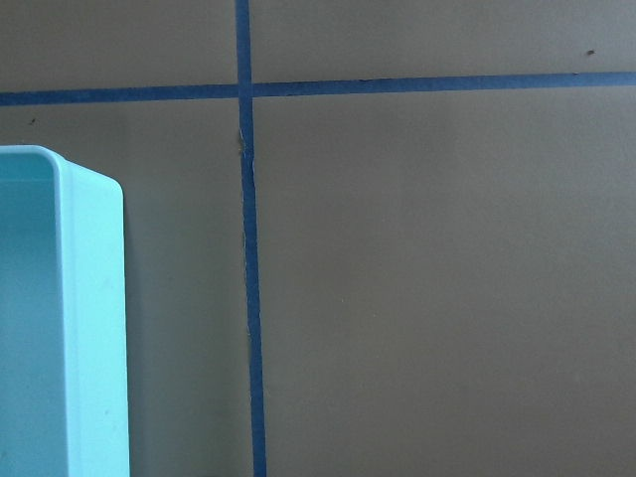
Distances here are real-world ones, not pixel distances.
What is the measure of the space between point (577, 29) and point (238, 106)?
26.2cm

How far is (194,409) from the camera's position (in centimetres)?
35.5

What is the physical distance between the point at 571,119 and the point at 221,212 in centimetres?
27.5

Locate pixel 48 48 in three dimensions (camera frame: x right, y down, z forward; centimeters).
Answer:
(-20.3, -14.1, 34.2)

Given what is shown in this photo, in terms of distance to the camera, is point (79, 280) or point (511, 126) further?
point (511, 126)

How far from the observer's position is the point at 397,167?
348 mm

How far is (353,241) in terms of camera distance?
0.35m

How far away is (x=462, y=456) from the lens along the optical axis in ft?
1.17

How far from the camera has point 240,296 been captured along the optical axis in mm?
352

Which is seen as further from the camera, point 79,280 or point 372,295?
point 372,295

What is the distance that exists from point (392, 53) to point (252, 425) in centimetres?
30.3

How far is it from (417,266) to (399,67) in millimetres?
151

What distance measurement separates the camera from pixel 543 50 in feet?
1.13

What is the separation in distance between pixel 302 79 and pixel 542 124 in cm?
18.4

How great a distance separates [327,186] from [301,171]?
0.02 meters

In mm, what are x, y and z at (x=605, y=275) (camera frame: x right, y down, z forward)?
(220, 30, 353)

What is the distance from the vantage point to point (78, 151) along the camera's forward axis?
1.134 feet

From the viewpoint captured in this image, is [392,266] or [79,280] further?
[392,266]

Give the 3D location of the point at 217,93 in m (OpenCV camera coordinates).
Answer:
(-0.077, -0.107, 0.345)

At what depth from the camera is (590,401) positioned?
0.36 m

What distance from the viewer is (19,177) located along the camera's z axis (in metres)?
0.33
